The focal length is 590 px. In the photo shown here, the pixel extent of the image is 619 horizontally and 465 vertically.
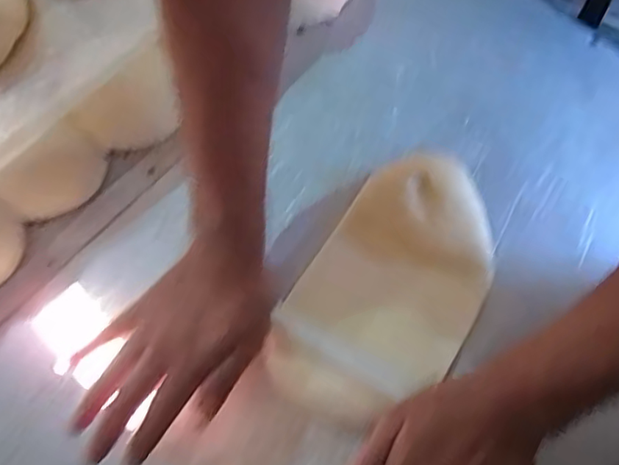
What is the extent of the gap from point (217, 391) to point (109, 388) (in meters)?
0.079

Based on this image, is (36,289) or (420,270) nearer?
(420,270)

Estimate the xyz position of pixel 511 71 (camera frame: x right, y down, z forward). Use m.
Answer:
(0.171, -0.137, 0.498)

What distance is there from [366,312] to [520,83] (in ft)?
0.772

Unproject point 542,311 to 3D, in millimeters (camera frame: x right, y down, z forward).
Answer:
(173, 59, 436)

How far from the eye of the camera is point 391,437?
1.205 feet

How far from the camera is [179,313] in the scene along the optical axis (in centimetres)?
39.9

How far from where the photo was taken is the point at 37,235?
49.5cm

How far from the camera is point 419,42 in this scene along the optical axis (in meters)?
0.515

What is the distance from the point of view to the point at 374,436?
375 millimetres

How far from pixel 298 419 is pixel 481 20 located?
0.369 m

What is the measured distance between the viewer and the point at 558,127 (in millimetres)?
475

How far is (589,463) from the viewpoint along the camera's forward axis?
385 mm

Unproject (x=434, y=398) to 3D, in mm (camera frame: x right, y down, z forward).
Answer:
(78, 103, 364)

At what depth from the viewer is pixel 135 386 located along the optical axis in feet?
1.314

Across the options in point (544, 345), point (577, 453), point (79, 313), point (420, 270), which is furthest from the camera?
point (79, 313)

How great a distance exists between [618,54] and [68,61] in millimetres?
452

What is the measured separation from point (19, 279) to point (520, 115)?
44.0cm

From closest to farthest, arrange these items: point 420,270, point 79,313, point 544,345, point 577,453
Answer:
point 544,345 < point 577,453 < point 420,270 < point 79,313

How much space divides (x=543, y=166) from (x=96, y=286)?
0.373 metres

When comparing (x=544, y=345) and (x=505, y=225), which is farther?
(x=505, y=225)

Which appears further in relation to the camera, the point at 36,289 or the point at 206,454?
the point at 36,289

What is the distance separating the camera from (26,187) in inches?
18.73
